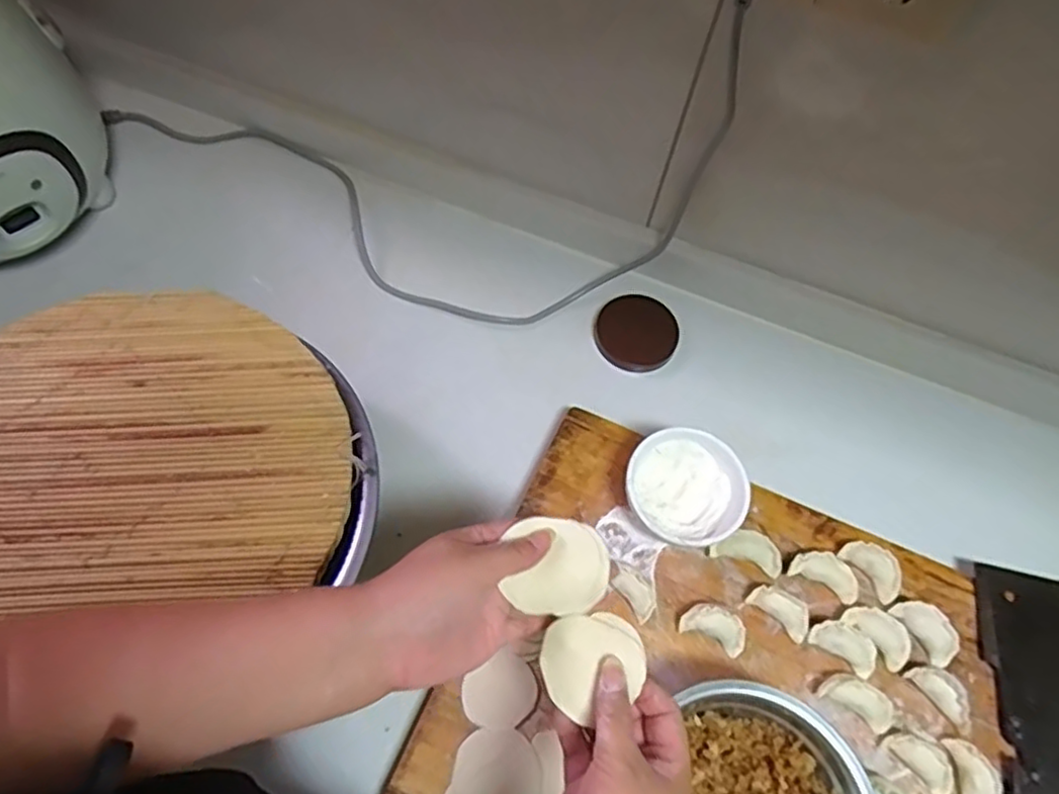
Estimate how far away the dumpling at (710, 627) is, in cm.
53.1
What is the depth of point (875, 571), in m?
0.55
